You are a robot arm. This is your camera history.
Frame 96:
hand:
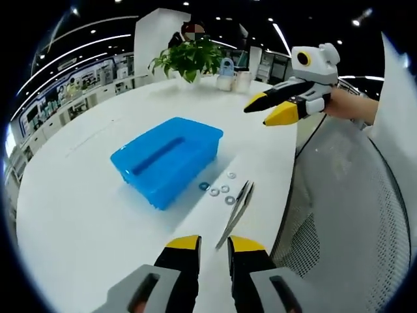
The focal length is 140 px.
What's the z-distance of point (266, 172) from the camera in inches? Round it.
10 in, roughly.
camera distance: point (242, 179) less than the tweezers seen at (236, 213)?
No.
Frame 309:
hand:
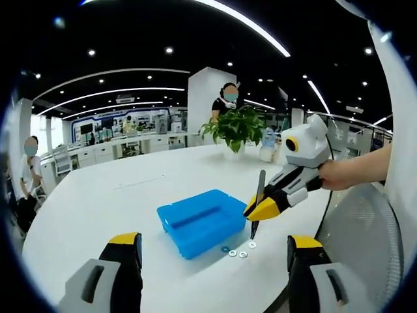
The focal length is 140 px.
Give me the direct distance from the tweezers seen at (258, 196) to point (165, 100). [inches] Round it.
~224 in
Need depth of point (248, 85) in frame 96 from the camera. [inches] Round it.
Maybe 25 in.
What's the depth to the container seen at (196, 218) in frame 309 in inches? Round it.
12 in from the camera.
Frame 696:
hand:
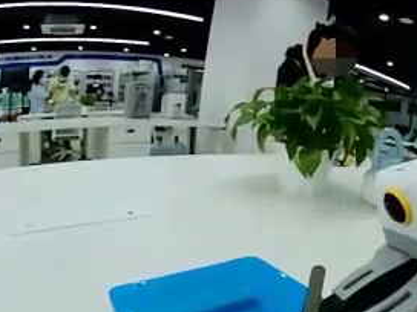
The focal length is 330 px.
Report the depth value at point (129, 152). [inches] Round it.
Somewhere near 108 in.
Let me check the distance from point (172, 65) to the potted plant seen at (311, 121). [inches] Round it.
They're about 202 in apart.
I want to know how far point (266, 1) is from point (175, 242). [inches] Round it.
Around 115 in, point to point.
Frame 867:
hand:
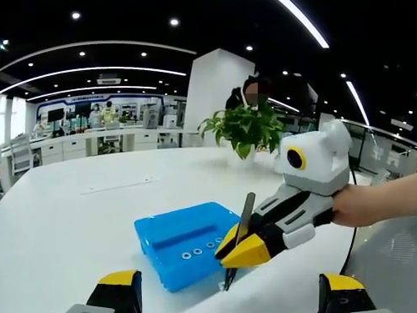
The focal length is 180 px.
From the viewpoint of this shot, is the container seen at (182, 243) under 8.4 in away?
No.
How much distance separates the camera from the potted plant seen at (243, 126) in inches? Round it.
Depth: 28 in.
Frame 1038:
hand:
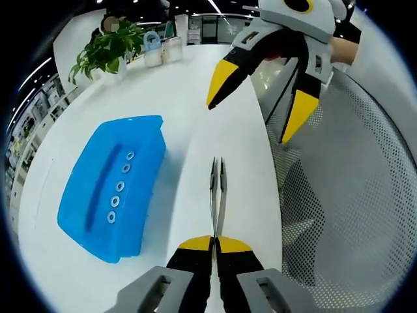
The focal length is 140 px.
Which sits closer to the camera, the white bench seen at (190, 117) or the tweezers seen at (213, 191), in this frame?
Closer: the tweezers
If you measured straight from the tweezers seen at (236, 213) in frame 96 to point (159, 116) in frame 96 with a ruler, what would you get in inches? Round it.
Roughly 15 in in a straight line.
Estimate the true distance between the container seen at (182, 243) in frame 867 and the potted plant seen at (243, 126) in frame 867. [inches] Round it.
Roughly 21 in.
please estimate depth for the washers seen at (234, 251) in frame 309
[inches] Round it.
Depth: 9 in.
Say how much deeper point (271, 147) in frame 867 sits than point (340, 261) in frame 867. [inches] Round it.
Point (271, 147) in frame 867 sits 22 in further back.
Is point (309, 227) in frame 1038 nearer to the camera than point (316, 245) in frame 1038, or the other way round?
Point (316, 245) in frame 1038 sits closer.
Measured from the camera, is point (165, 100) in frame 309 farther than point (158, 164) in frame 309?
Yes.
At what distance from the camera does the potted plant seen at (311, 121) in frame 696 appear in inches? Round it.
The potted plant seen at (311, 121) in frame 696 sits about 27 in away.
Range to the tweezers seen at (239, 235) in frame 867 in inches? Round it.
6 in or so.
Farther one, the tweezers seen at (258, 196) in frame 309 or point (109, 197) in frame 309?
Point (109, 197) in frame 309, by depth.
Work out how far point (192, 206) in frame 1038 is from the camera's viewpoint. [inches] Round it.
6 in, roughly.
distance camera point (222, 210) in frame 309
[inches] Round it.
Somewhere near 14 in.
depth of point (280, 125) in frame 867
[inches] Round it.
Approximately 30 in.
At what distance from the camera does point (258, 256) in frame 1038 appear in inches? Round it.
Depth: 5 in.
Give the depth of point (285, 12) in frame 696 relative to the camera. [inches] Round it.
That's 116 in.
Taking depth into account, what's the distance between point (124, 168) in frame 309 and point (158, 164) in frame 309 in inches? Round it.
My estimate is 8 in.
